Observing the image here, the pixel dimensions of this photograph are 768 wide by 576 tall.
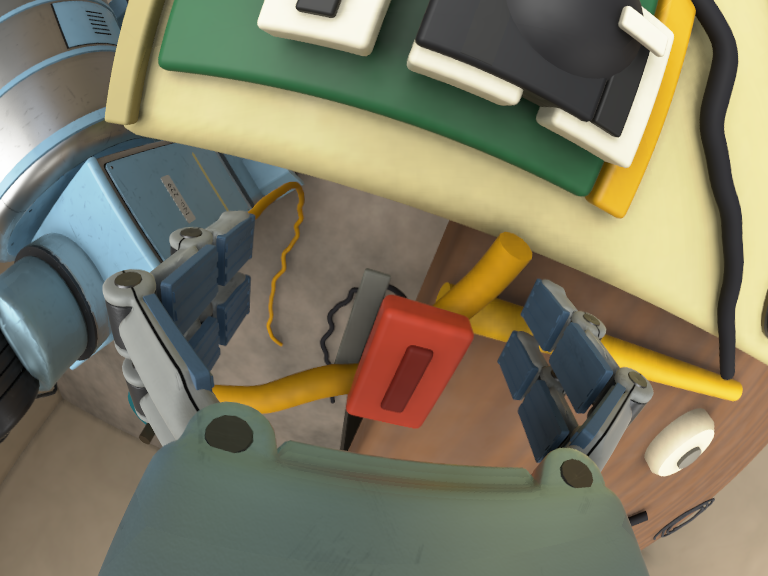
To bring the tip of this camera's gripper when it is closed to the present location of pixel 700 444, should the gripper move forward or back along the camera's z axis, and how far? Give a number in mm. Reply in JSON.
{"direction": "forward", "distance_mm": 90}

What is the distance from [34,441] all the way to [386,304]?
2443 mm

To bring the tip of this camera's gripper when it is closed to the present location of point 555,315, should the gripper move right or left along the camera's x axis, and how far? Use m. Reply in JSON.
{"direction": "right", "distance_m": 0.063}

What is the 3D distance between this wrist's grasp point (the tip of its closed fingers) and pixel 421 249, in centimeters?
87.9

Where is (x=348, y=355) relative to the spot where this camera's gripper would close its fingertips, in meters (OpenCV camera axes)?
(-0.017, 0.025, -0.004)

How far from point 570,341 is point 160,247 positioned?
1.545 ft

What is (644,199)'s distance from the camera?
4.42 inches

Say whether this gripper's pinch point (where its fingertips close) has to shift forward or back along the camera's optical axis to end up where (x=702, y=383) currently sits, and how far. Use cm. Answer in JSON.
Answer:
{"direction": "forward", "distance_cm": 5.5}

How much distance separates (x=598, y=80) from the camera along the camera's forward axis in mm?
68

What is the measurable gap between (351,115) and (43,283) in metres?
0.467

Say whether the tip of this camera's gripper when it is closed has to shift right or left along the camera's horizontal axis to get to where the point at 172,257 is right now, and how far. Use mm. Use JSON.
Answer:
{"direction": "left", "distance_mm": 65}

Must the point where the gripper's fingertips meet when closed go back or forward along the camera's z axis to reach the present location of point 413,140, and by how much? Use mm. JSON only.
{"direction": "back", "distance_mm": 41}

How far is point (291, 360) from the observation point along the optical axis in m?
1.224

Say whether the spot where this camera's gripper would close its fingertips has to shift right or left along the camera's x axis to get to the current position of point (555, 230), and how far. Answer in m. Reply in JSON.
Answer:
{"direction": "right", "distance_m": 0.062}

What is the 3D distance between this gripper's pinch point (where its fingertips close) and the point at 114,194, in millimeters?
411

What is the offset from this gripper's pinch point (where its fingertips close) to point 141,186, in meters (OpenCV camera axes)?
(-0.340, -0.144, 0.246)

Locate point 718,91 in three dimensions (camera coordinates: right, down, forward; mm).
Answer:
(129, -76, 76)

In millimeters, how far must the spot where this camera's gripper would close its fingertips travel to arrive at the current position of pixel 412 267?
899

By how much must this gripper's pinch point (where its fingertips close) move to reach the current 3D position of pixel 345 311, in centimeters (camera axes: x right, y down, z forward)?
(-12.5, 7.2, 97.0)

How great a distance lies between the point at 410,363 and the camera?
0.122 metres
